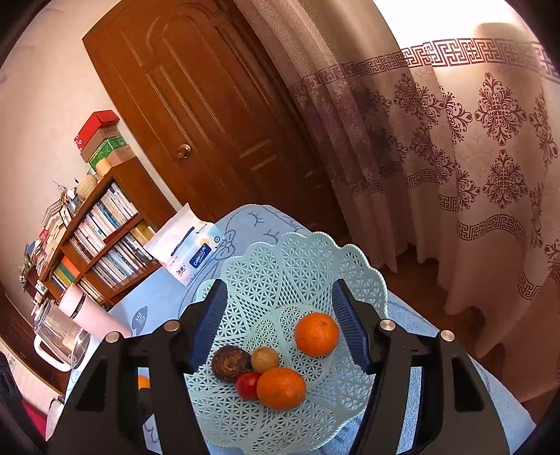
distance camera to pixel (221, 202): 1145 millimeters
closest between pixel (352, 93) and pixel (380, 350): pixel (380, 350)
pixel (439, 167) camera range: 424 millimeters
